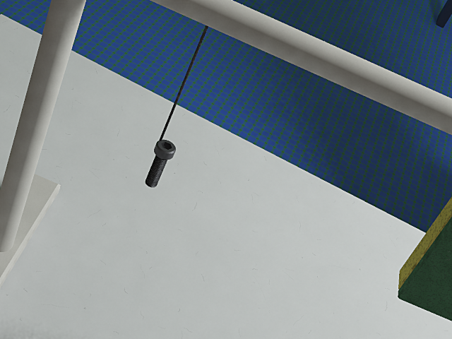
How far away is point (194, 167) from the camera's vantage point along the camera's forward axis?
758 mm

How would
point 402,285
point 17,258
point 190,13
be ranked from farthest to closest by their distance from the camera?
point 17,258 > point 402,285 > point 190,13

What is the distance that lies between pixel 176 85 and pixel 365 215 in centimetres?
152.2

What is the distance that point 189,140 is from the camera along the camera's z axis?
783mm

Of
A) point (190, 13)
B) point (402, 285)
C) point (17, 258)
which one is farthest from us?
point (17, 258)

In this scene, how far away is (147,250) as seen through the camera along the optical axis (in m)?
0.66

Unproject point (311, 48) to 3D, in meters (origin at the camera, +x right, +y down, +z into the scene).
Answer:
(0.045, -0.064, 0.460)

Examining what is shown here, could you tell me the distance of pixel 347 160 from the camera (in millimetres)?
2294

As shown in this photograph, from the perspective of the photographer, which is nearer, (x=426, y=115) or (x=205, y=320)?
(x=426, y=115)

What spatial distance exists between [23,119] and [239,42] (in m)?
2.06

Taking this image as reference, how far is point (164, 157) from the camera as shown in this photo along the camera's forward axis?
51.9 cm

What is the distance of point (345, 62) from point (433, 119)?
0.06m

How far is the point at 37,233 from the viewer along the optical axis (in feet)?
2.09

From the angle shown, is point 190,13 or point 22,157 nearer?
point 190,13

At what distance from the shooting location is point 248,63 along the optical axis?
2476 millimetres

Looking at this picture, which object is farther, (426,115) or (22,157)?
(22,157)

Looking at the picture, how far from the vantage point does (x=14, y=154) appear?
0.54m

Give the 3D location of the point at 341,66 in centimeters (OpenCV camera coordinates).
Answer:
(6.1, -5.5, 46.1)

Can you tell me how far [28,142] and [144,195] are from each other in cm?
18.6

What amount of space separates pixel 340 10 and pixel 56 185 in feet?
7.87

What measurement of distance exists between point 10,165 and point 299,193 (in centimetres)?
30.9

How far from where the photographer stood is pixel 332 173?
87.73 inches

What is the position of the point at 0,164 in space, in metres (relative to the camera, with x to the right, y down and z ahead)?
(-0.175, -0.004, 0.675)
